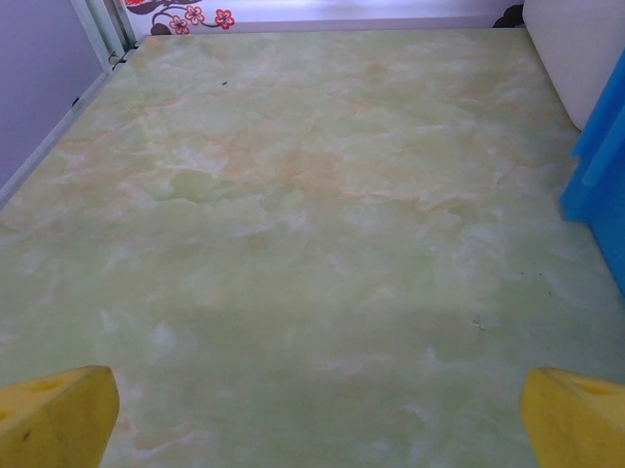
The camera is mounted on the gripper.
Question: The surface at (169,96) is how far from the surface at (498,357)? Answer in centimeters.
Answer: about 28.8 centimeters

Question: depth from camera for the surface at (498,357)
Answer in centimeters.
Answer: about 16.3 centimeters

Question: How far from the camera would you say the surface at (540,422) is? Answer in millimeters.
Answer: about 86 millimeters

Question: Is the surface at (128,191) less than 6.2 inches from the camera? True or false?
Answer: false

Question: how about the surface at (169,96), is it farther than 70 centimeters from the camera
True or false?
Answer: false

